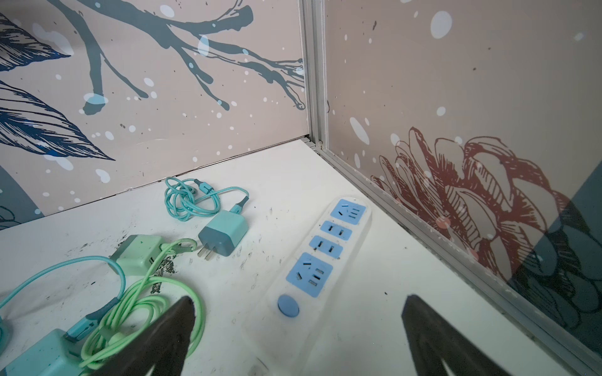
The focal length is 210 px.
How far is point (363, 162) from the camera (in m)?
0.425
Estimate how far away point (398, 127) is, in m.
0.318
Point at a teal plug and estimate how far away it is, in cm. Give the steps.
Position in the image: (220, 235)
Edge pixels: (215, 216), (240, 240)
Apparent size = sqrt((240 - 215)^2 + (240 - 216)^2) = 35 px
Actual size ≈ 4.5 cm
Distance from the camera = focal length * actual size / apparent size = 210 * 4.5 / 35 = 27.0 cm
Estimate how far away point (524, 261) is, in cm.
22.1
